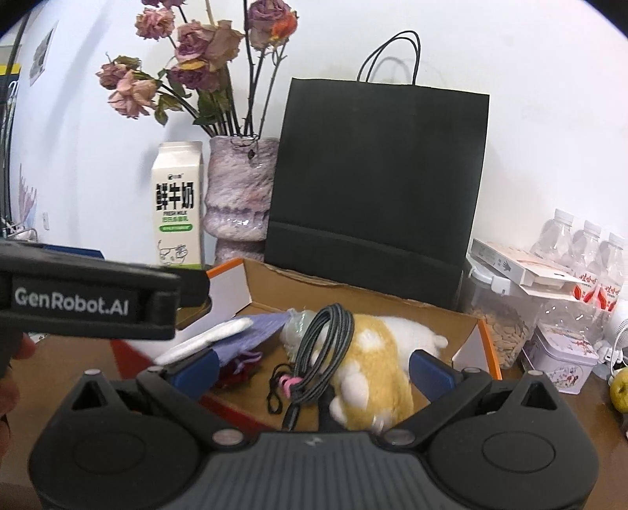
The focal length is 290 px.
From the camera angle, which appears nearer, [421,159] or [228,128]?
[421,159]

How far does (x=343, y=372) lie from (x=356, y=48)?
0.459 m

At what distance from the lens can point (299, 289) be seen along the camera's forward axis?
14.93 inches

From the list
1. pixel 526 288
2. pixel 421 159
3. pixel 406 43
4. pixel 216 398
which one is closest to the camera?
pixel 216 398

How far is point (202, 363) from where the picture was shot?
10.8cm

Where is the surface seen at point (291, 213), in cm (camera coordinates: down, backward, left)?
(-8.9, -36.6, 3.0)

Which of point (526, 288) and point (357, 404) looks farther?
point (526, 288)

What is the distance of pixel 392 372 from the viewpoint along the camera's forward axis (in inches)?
7.37

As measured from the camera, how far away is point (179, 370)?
0.095m

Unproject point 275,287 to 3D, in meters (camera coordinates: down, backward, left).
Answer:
(0.007, -0.392, 0.054)

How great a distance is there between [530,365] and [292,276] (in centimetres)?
34.6

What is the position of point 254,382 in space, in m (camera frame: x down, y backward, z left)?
(0.097, -0.269, 0.059)

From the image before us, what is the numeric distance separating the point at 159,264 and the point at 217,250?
3.66 inches

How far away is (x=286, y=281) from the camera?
0.382 m

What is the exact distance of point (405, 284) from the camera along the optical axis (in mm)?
333

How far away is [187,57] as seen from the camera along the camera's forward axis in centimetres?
23.5

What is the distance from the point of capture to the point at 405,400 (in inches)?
7.02

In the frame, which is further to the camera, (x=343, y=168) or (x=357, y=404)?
(x=343, y=168)

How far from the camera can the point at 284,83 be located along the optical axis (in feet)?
1.334

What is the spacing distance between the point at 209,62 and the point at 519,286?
1.397 ft

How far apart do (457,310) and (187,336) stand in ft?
1.054

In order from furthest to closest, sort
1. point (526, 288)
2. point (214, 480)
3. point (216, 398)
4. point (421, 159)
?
1. point (421, 159)
2. point (526, 288)
3. point (216, 398)
4. point (214, 480)

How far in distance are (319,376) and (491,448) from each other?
0.158 m
